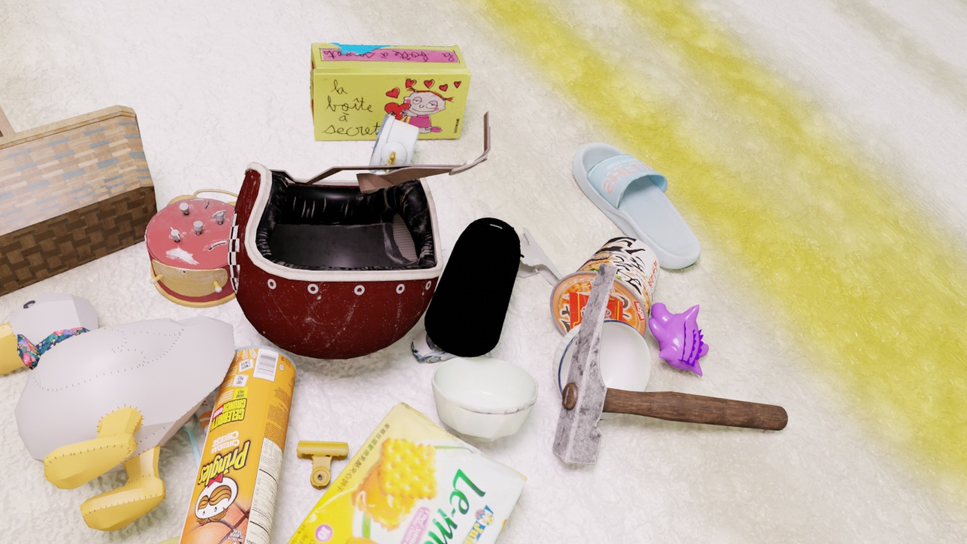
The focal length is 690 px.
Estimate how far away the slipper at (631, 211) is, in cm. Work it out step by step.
Opposite edges: (582, 146), (698, 258)
Physical size across the line of sight ~ 23.7 cm
Size in pixels = sqrt((698 - 582)**2 + (258 - 146)**2) = 161 px
Depth = focal length * physical size / size in pixels = 690 * 23.7 / 161 = 101.6 cm
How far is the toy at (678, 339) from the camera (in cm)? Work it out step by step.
Opposite edges: (696, 304), (697, 375)
Physical size across the line of sight ~ 8.9 cm
Size in pixels = sqrt((697 - 696)**2 + (375 - 304)**2) = 71 px
Depth = focal length * physical size / size in pixels = 690 * 8.9 / 71 = 86.5 cm
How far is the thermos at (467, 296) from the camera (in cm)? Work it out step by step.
Opposite edges: (491, 217), (454, 355)
Physical size across the line of sight ~ 17.3 cm
Size in pixels = sqrt((491 - 454)**2 + (355 - 217)**2) = 143 px
Depth = focal length * physical size / size in pixels = 690 * 17.3 / 143 = 83.5 cm
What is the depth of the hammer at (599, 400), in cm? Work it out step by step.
Opposite edges: (558, 416), (787, 414)
Physical size across the line of sight ~ 26.3 cm
Size in pixels = sqrt((787 - 558)**2 + (416 - 414)**2) = 229 px
Depth = focal length * physical size / size in pixels = 690 * 26.3 / 229 = 79.2 cm
